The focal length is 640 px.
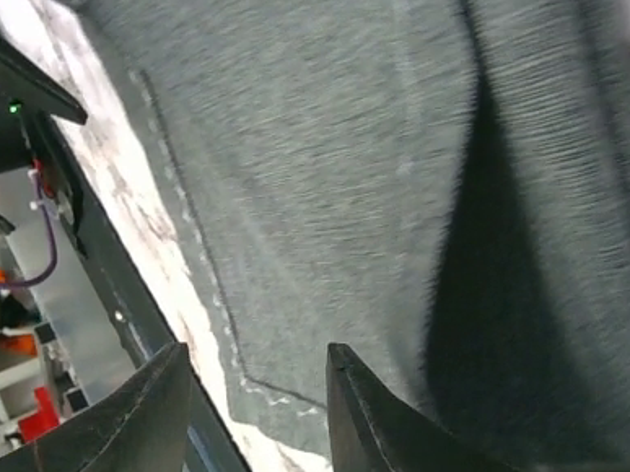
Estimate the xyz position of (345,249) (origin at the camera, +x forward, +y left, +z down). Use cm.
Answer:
(20.5, -1.0, 0.5)

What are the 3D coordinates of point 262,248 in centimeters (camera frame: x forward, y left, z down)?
(25.1, 2.1, 0.5)

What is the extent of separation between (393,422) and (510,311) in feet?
0.207

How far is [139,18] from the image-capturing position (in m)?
0.243

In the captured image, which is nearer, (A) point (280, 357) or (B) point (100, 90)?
(A) point (280, 357)

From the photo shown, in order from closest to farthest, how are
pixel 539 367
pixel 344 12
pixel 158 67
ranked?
pixel 539 367, pixel 344 12, pixel 158 67

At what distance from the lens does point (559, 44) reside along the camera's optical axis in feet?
0.359

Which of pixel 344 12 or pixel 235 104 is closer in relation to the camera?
pixel 344 12

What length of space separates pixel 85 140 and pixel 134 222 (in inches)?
3.07

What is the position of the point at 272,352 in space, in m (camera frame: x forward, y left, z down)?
(0.276, 0.019, 0.051)

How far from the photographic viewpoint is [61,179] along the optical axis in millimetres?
512

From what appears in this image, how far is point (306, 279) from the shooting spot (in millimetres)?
232

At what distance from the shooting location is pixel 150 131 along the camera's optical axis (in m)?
0.298

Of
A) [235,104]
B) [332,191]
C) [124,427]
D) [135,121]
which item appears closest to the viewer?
[124,427]

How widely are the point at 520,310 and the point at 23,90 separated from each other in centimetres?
19.5

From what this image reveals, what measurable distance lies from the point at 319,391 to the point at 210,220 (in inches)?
3.53

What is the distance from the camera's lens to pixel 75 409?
88.0 centimetres

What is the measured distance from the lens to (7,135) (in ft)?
1.700

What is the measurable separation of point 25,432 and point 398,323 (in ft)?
3.662

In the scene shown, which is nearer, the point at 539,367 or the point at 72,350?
the point at 539,367

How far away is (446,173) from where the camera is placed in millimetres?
145

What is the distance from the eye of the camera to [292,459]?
0.319m

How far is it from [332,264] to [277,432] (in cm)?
11.0
